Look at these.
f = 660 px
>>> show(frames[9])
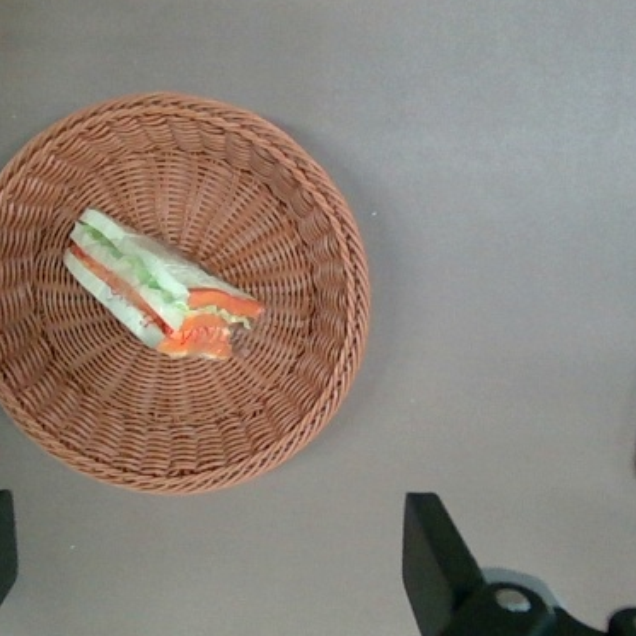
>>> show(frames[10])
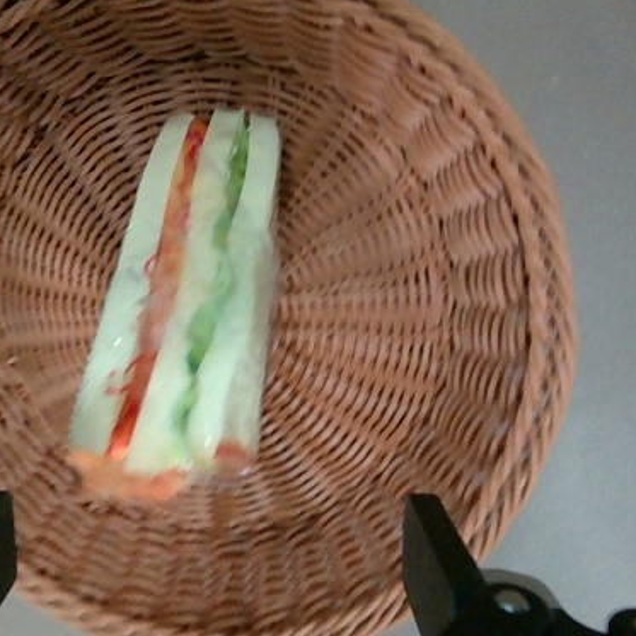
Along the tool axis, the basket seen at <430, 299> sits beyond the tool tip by 120 millimetres.
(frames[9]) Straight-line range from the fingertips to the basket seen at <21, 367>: 379 millimetres.
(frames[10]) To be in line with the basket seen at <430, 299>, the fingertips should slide 83 millimetres to the right.
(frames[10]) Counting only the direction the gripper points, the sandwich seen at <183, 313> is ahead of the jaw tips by 52 millimetres.
